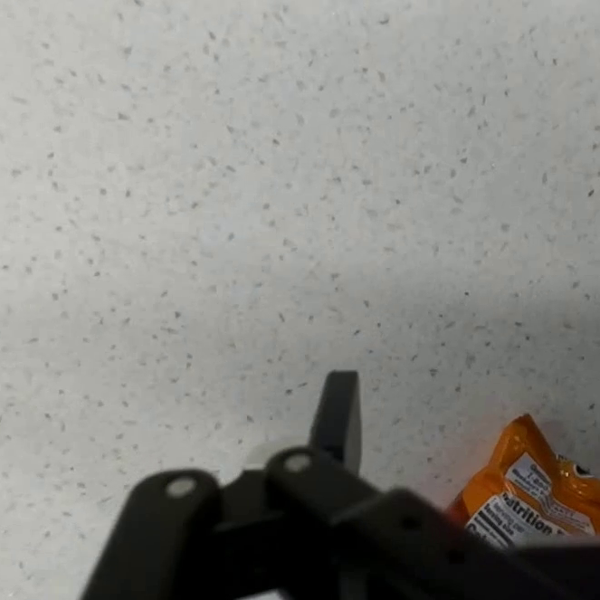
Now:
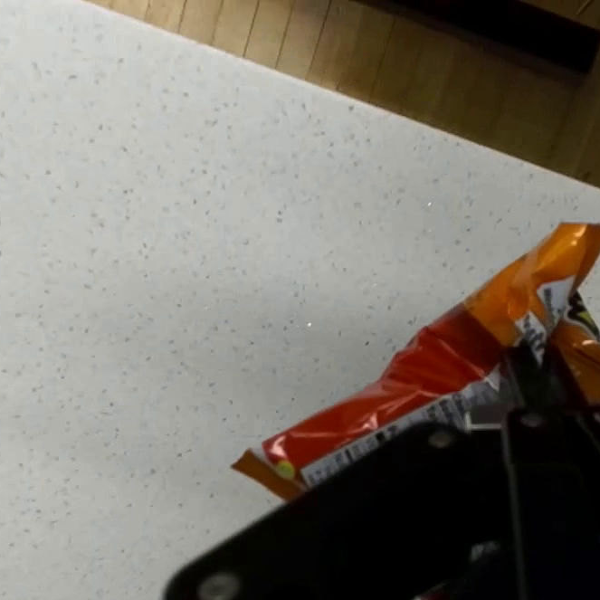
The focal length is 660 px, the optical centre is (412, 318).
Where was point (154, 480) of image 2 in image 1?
[251, 432]
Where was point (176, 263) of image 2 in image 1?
[267, 65]
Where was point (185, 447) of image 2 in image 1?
[296, 380]
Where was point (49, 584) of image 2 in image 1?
hidden
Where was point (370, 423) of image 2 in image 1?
moved
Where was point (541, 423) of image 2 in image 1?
on the gripper
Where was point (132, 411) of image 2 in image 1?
[211, 325]
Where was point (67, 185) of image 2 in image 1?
out of view
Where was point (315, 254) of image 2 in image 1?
[505, 34]
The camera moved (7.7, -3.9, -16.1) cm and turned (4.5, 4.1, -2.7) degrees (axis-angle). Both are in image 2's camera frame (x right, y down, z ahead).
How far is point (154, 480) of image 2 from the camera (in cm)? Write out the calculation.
Same point in image 1: (251, 432)
Lens distortion: small
With the camera's turn undone = (251, 432) rotated by (-4.5, -4.1, 2.7) degrees = (190, 480)
Disparity in x = 190 - 154 = 36 px
Pixels from centre = 190 - 412 = -222 px
Depth = (focal length * move right - pixels from centre * move ahead) / disparity = (660 * 7.7 - (-222) * (-16.1)) / 36 = (5082 - 3574.2) / 36 = 1507.8 / 36 = 41.9 cm
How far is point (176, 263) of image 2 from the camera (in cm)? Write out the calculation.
Same point in image 1: (267, 65)
Lens distortion: small
With the camera's turn undone = (267, 65) rotated by (-4.5, -4.1, 2.7) degrees = (232, 111)
Disparity in y = 111 - 263 = -152 px
Pixels from centre = 111 - 318 = -207 px
Depth = (focal length * move down - pixels from centre * move ahead) / disparity = (660 * (-3.9) - (-207) * (-16.1)) / (-152) = (-2574 - 3332.7) / (-152) = -5906.7 / (-152) = 38.9 cm
